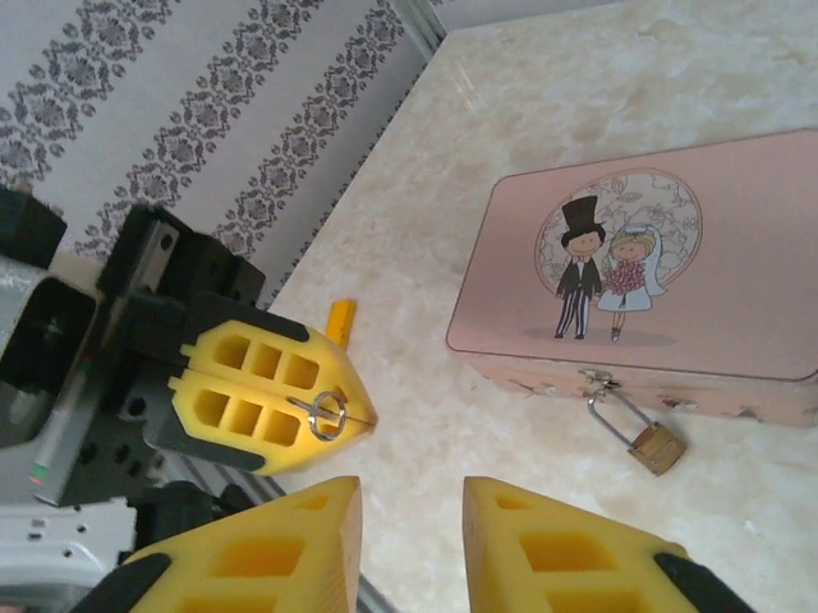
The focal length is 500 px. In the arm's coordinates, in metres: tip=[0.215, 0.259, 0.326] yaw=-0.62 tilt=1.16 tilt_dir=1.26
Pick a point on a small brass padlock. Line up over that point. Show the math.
Small brass padlock: at (657, 447)
Spot straight below the gripper: (705, 610)
Error right in the picture: about 0.003 m
Error up in the picture: about 0.096 m
Picture right, in the arm's axes = (cos(yaw), sin(yaw)) = (cos(-0.62), sin(-0.62)) = (0.814, -0.581)
Picture up, in the arm's axes = (-sin(yaw), cos(yaw)) = (0.581, 0.814)
Move = error right * picture right + error up * picture up = 0.003 * (0.814, -0.581) + 0.096 * (0.581, 0.814) = (0.058, 0.076) m
New position = tip + move = (0.215, 0.259) + (0.058, 0.076) = (0.273, 0.335) m
Distance to move = sqrt(0.058^2 + 0.076^2) = 0.096 m
Lined up to begin with (within 0.02 m)? 0.096 >= 0.02, so no
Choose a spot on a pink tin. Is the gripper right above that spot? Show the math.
Pink tin: at (655, 273)
Spot straight below the gripper: (705, 610)
Error right in the picture: about 0.042 m, after correcting for the viewing angle (in raw pixels, the point is left of the landing spot)
Error up in the picture: about 0.186 m
Picture right, in the arm's axes = (cos(yaw), sin(yaw)) = (cos(-0.62), sin(-0.62)) = (0.814, -0.581)
Picture up, in the arm's axes = (-sin(yaw), cos(yaw)) = (0.581, 0.814)
Move = error right * picture right + error up * picture up = 0.042 * (0.814, -0.581) + 0.186 * (0.581, 0.814) = (0.142, 0.127) m
New position = tip + move = (0.215, 0.259) + (0.142, 0.127) = (0.357, 0.386) m
Distance to move = sqrt(0.142^2 + 0.127^2) = 0.191 m
Lined up (within 0.02 m)? 0.191 >= 0.02, so no
